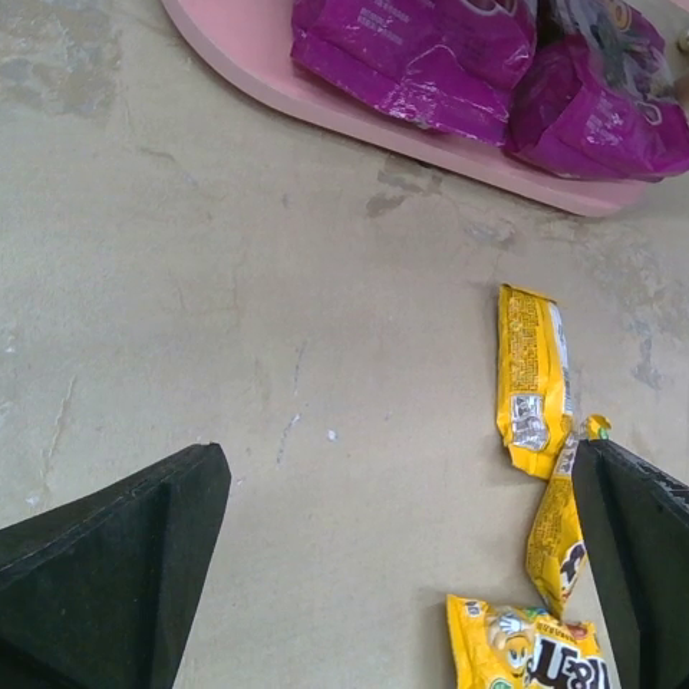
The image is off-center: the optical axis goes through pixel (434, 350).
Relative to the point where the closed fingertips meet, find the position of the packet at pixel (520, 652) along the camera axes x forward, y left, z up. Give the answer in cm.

(17.1, -5.2, -13.2)

